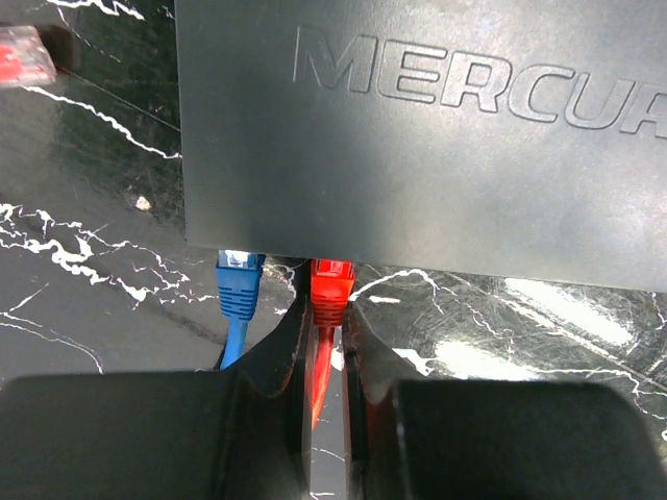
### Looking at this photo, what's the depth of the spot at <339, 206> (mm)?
Estimated at 103 mm.

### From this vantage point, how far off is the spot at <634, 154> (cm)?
The depth is 9.8 cm.

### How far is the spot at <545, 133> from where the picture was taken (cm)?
Depth: 9.5 cm.

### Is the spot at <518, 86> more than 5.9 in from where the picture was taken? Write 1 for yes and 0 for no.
0

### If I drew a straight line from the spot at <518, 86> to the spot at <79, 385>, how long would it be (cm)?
My estimate is 9.6 cm.

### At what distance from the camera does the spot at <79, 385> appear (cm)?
That's 3.3 cm.

